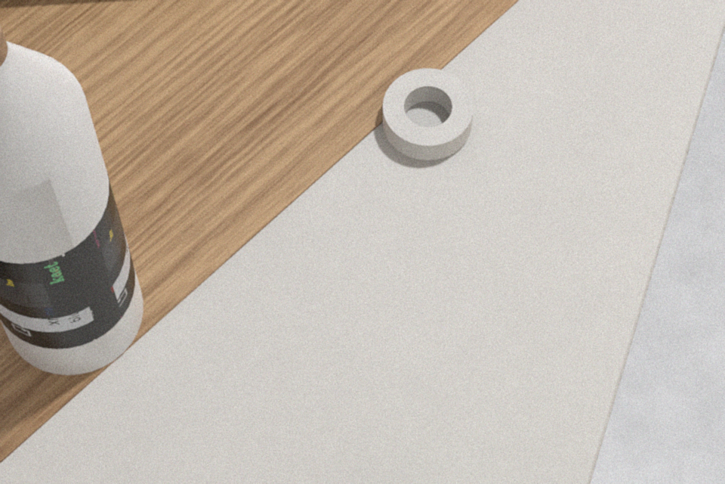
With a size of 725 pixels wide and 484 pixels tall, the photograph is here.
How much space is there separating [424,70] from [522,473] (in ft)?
0.925

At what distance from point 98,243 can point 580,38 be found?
1.314 ft

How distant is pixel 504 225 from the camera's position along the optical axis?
1.123 m

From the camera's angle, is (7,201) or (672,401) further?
(672,401)

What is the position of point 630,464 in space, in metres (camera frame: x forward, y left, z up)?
(1.882, -0.293, -0.243)

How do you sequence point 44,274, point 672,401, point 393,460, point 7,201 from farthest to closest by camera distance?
point 672,401 > point 393,460 > point 44,274 > point 7,201

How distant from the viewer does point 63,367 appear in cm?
106.5

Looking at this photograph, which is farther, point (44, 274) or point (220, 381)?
point (220, 381)

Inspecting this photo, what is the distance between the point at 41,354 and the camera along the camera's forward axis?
1051mm

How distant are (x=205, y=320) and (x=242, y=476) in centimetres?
10.7

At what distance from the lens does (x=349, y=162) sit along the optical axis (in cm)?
114.6

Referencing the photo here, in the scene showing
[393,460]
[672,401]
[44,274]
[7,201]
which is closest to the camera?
[7,201]

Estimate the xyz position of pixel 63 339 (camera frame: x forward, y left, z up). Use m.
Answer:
(1.028, 0.178, -0.058)

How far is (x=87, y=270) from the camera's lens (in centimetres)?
97.0

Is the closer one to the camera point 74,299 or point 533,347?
point 74,299

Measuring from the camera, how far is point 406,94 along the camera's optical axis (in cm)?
114.4

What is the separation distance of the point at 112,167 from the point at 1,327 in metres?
0.132

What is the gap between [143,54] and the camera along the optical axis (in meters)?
1.183

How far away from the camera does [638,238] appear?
43.99 inches

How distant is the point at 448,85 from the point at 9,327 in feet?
1.083

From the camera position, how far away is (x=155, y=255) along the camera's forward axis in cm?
111.2

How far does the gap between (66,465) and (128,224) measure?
0.547ft

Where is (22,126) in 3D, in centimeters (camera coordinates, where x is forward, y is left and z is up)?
(85.2, 16.8, 5.7)
